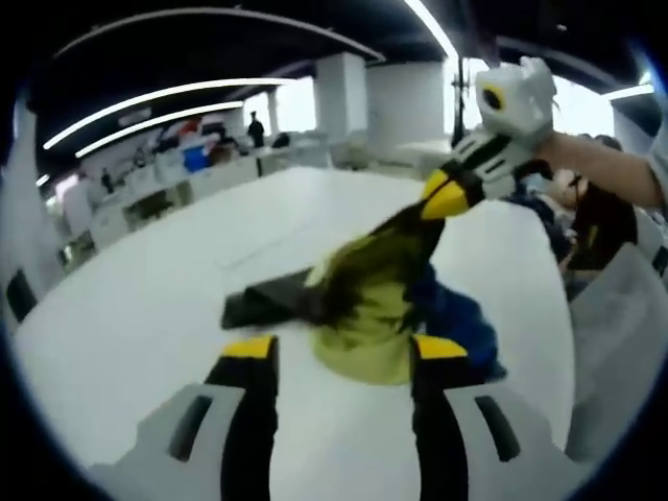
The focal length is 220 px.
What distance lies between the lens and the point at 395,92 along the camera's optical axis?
154.56 inches

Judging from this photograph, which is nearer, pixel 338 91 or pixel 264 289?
pixel 264 289

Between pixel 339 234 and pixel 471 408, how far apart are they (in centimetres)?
42.9

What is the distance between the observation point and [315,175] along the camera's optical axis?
963 mm

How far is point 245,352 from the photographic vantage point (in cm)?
7.9

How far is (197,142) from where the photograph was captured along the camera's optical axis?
470.4cm

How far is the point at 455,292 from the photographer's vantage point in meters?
0.233

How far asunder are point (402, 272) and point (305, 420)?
0.183 m

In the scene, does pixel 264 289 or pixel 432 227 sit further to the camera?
pixel 264 289

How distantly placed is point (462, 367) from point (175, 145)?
6155mm

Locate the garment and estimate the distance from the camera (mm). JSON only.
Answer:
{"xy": [359, 304], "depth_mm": 232}

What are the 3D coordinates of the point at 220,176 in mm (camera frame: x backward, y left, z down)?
(-1955, 1237, -701)

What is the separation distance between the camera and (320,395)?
182 mm

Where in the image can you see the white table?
(137, 312)

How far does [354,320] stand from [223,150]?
2.459 meters

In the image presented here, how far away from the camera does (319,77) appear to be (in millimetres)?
3656

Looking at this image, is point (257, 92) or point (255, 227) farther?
point (257, 92)

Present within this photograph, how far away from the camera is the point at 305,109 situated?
4757 mm

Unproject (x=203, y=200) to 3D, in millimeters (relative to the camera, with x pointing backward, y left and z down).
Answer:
(-790, 583, -187)
